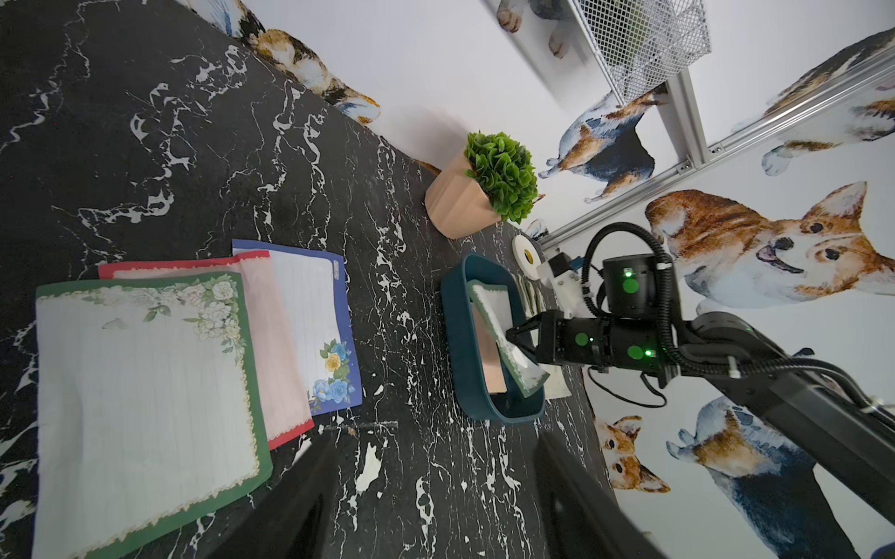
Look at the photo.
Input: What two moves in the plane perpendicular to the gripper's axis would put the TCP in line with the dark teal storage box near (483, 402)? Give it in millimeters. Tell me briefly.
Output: Shift 58 mm to the right and 232 mm down.
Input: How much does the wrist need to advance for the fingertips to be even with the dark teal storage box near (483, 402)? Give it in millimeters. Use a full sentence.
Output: Moving straight along its axis, the tool tip reaches the level of the dark teal storage box after 226 mm.
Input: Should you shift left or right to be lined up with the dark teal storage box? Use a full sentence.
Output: To grasp the dark teal storage box, the jaws have to slide right.
